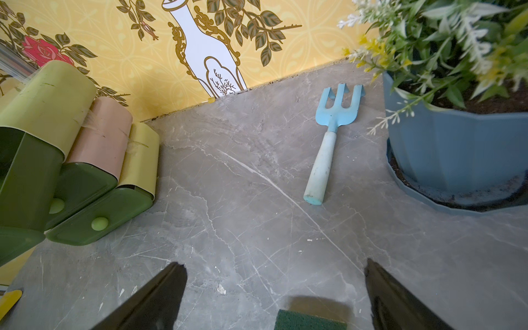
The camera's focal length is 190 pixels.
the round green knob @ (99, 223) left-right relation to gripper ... left
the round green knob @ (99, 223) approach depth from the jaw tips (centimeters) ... 20.8
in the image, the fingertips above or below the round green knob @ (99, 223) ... below
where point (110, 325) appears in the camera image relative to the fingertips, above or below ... below
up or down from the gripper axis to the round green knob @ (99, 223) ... down
